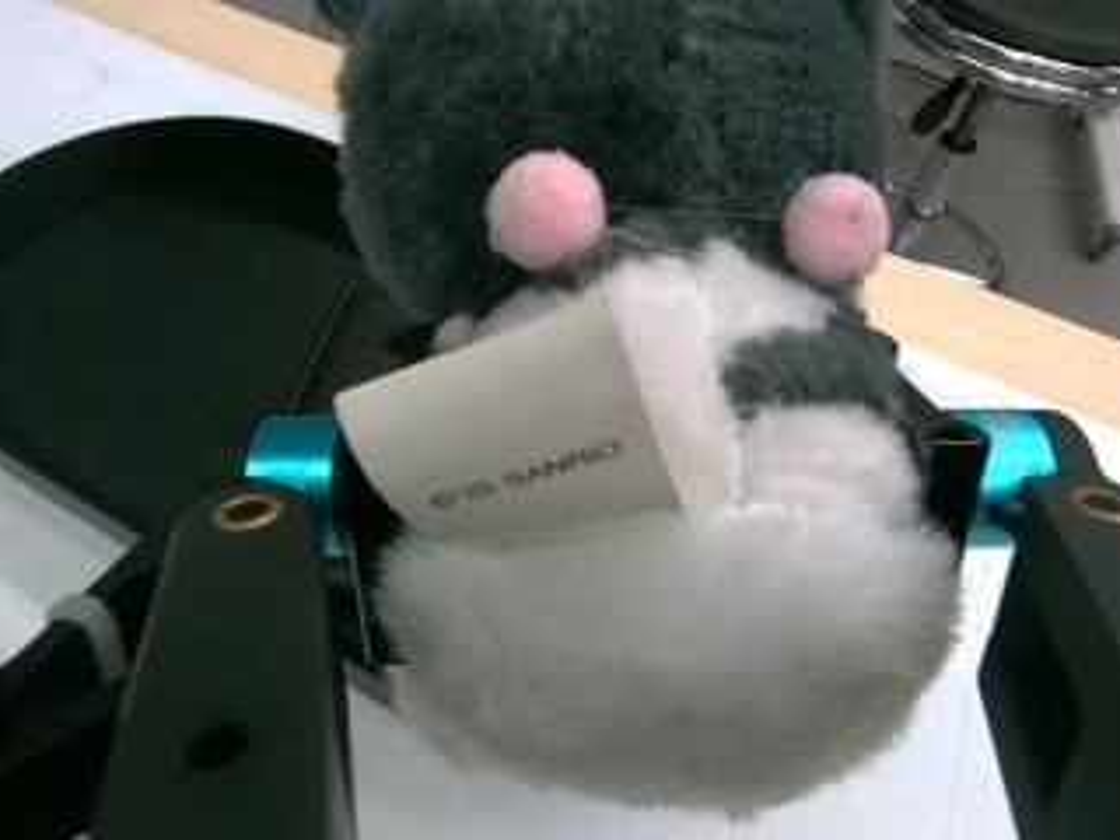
The breadth of the paper tag @ (502, 435) is about 0.020 metres.
The distance separating the paper tag @ (502, 435) and the plush toy @ (610, 148) is roughly 0.035 metres.
The camera is separated from the plush toy @ (610, 148) by 0.085 metres.
The paper tag @ (502, 435) has a depth from the camera of 0.075 metres.
